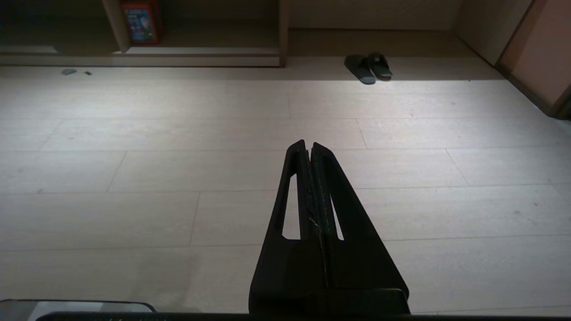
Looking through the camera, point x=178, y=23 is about 5.6 feet away.
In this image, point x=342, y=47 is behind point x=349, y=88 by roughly 1.0 feet.
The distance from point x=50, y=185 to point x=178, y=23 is 4.0 feet.
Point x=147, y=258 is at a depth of 2.5 feet.
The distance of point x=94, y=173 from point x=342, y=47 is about 4.7 feet.
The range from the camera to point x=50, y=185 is 3.0 feet.
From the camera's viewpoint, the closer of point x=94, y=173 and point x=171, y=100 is point x=94, y=173.
